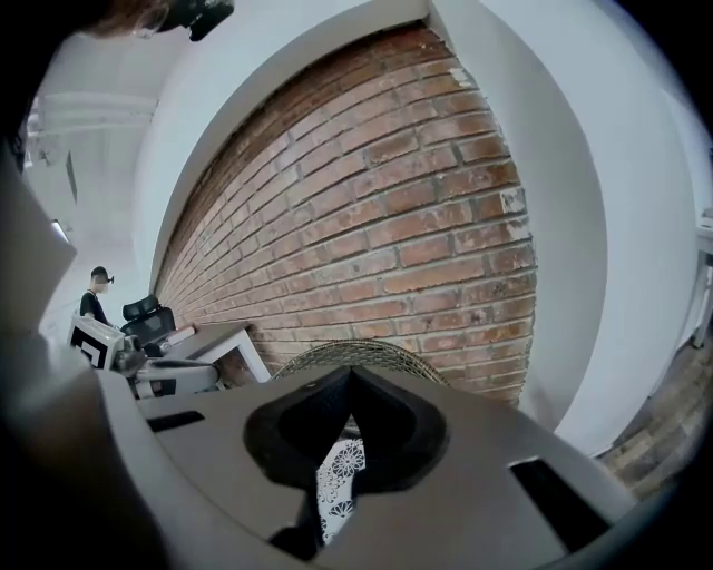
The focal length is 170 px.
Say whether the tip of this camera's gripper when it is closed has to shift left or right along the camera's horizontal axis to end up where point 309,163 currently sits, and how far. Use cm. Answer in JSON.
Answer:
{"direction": "left", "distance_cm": 11.6}

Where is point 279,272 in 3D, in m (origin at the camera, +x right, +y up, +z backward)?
(-0.252, 0.036, -0.517)

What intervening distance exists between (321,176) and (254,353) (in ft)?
2.457

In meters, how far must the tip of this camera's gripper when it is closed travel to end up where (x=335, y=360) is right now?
0.347

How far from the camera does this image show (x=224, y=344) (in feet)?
1.765

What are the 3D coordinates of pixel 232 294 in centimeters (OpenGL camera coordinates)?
(-57.5, -5.2, -67.3)

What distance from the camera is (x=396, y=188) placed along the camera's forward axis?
329mm

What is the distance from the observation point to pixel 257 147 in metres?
0.407

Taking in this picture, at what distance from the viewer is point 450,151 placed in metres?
0.265

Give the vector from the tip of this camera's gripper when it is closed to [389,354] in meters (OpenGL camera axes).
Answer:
(0.080, -0.107, -0.250)

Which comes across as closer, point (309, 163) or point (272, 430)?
point (272, 430)

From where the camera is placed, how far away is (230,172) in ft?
1.565

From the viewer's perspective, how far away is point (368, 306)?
43.8 cm

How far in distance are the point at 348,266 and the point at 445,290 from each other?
0.240 meters

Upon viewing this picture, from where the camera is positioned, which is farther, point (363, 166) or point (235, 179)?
point (235, 179)

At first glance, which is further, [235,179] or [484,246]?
[235,179]

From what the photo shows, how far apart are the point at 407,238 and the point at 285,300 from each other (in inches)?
16.82

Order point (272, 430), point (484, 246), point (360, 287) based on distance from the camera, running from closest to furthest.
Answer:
point (272, 430) < point (484, 246) < point (360, 287)

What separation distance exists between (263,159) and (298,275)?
0.387 meters

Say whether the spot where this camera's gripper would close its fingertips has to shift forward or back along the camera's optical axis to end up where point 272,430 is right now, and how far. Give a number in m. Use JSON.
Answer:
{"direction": "back", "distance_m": 0.066}

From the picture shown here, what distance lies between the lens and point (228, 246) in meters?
0.587

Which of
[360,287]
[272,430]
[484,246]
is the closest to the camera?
[272,430]

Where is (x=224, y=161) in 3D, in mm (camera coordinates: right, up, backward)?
(-522, 480, -473)

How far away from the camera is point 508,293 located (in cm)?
30.3

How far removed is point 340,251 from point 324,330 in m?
0.259

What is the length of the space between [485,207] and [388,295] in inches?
11.56

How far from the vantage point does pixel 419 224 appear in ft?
1.103
